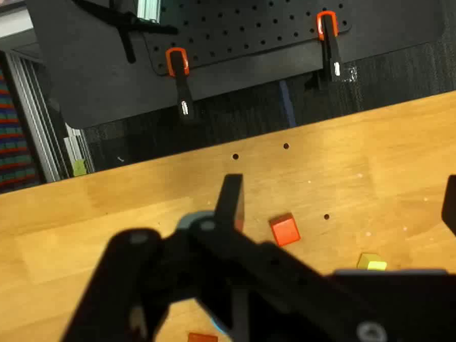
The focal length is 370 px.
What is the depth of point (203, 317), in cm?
60.7
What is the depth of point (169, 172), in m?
0.58
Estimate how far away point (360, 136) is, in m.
0.59
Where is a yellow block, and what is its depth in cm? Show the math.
Position in the image: (370, 262)
Edge pixels: (358, 260), (386, 262)
Apparent span = sqrt((386 - 358)^2 + (262 - 260)^2) = 28 px
Real span: about 4.5 cm
Distance from the camera = focal length * real span / apparent span = 370 * 4.5 / 28 = 59.5 cm
